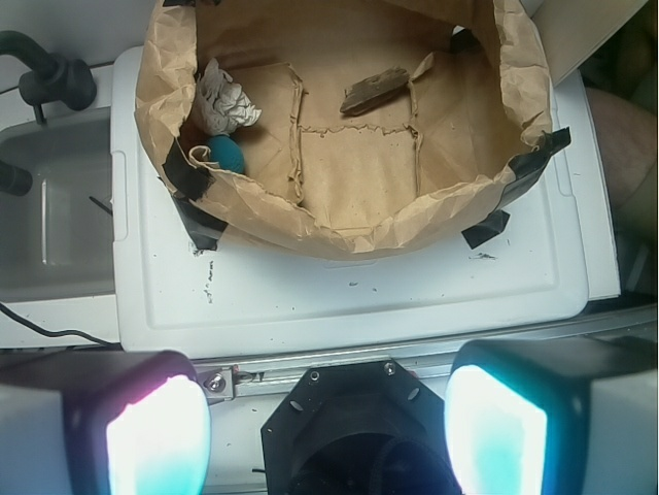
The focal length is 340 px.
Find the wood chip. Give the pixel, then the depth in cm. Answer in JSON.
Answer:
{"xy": [373, 91], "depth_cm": 29.2}

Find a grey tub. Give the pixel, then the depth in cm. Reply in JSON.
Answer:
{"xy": [62, 206], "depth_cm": 31.6}

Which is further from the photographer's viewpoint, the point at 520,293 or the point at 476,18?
the point at 520,293

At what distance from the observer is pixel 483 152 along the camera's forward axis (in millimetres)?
290

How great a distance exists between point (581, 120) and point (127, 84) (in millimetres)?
434

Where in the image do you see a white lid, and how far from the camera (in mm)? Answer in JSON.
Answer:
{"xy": [340, 294], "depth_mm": 290}

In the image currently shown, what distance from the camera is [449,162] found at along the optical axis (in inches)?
11.61

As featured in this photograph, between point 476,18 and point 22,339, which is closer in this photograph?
point 476,18

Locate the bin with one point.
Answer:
[340,233]

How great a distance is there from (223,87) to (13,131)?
9.66 inches

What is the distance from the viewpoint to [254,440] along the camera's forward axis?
0.281 meters

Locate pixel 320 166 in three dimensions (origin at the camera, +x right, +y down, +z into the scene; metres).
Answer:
(0.007, -0.075, 0.298)

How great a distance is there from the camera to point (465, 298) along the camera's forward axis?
0.287 m

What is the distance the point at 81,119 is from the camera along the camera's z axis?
1.048ft

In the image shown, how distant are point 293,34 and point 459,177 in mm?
192

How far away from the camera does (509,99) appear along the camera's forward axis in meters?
0.198

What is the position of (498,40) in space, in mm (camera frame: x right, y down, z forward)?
(114, -130, 197)

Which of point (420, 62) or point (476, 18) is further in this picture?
point (420, 62)

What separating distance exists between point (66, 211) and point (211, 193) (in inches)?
9.08

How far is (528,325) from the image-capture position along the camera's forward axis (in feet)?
0.937

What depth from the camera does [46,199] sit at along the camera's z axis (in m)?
0.317
